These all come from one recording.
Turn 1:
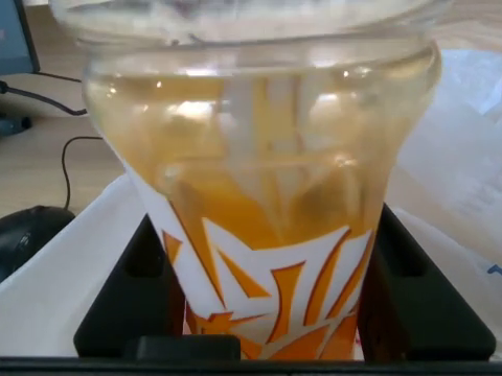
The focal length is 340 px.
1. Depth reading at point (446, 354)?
About 2.5 inches
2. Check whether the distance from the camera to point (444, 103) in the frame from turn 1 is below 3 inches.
No
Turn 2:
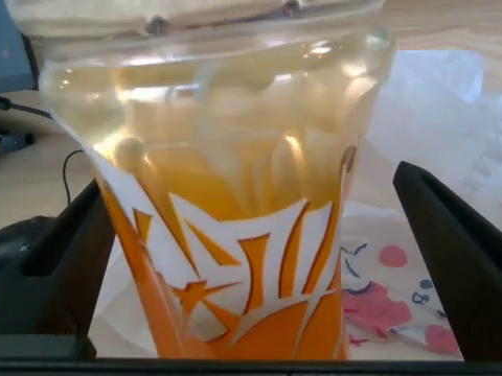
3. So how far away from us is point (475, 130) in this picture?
About 6.2 inches
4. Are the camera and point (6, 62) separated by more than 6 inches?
Yes
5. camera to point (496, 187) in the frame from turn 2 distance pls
About 6.1 inches
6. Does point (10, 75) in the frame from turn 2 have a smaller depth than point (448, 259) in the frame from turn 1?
No
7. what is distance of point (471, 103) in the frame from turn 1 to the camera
About 6.1 inches
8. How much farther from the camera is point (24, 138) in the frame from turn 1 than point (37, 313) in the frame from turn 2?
14.4 inches
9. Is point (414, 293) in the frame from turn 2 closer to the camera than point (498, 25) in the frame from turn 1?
Yes
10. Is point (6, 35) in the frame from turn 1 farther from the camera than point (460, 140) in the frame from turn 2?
Yes
